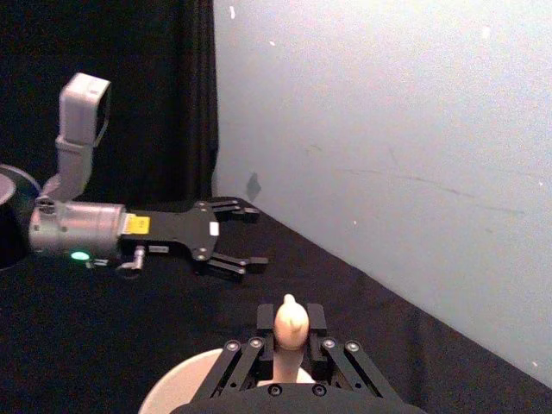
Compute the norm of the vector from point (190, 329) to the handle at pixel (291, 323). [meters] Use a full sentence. The distance separating point (190, 329) and the handle at pixel (291, 323) is roughly 0.300 meters.
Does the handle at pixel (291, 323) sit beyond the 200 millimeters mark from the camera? No.
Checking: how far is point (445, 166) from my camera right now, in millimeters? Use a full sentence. Point (445, 166) has a depth from the camera of 433 millimeters.
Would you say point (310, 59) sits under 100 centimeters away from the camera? Yes.
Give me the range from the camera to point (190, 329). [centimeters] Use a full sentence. Along the camera's viewing axis, point (190, 329) is 40.6 centimeters out.
